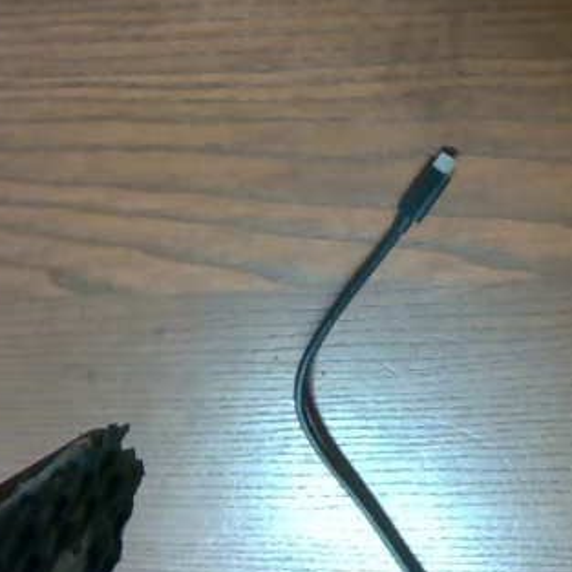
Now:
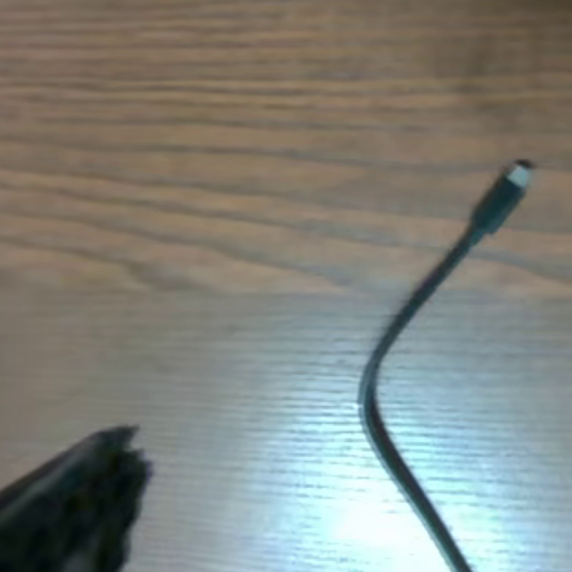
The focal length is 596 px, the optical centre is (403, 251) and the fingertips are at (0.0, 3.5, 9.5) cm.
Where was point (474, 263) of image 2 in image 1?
[403, 252]
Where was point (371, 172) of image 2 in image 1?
[297, 164]
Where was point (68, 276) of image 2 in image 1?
out of view
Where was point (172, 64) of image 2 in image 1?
[83, 59]
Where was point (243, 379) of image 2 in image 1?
[175, 382]
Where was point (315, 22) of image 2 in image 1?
[231, 13]
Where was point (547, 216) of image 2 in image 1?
[473, 202]
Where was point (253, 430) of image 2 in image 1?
[187, 434]
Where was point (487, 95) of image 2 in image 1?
[409, 83]
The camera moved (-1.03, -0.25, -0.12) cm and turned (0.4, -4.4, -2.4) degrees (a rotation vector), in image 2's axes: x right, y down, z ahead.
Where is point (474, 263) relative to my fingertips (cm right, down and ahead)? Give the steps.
Match in image 1: (403, 252)
Lens distortion: small
With the camera's turn undone = (403, 252) rotated by (-0.4, 4.4, 2.4) degrees = (449, 257)
Shift in x = 449 - 474 = -25 px
Pixels from centre = 449 - 403 = 46 px
Depth = (focal length * move right - pixels from centre * move ahead) / shift = (596 * (-1.03) - 46 * (-0.12)) / (-25) = (-613.88 - (-5.52)) / (-25) = -608.36 / (-25) = 24.3 cm
Right of the camera = (x - centre x) * depth / focal length = (474 - 403) * 24.3 / 596 = 2.9 cm
Down from the camera = (y - centre y) * depth / focal length = (263 - 251) * 24.3 / 596 = 0.5 cm
From the fingertips = (right, down, depth) - fingertips = (2.9, 0.5, 24.3) - (0.0, 3.5, 9.5) = (2.9, -3.0, 14.8) cm
Would closing now pinch that exact spot? no
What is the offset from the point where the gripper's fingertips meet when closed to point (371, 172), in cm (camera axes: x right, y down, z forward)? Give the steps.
Match in image 1: (297, 164)
Lens distortion: small
With the camera's turn undone = (297, 164) rotated by (-0.4, 4.4, 2.4) degrees = (347, 166)
Shift in x = 347 - 371 = -24 px
Pixels from centre = 347 - 403 = -56 px
Depth = (focal length * move right - pixels from centre * move ahead) / shift = (596 * (-1.03) - (-56) * (-0.12)) / (-24) = (-613.88 - 6.72) / (-24) = -620.6 / (-24) = 25.9 cm
Right of the camera = (x - centre x) * depth / focal length = (371 - 403) * 25.9 / 596 = -1.4 cm
Down from the camera = (y - centre y) * depth / focal length = (172 - 251) * 25.9 / 596 = -3.4 cm
From the fingertips = (right, down, depth) - fingertips = (-1.4, -3.4, 25.9) - (0.0, 3.5, 9.5) = (-1.4, -6.9, 16.4) cm
Would closing now pinch that exact spot? no
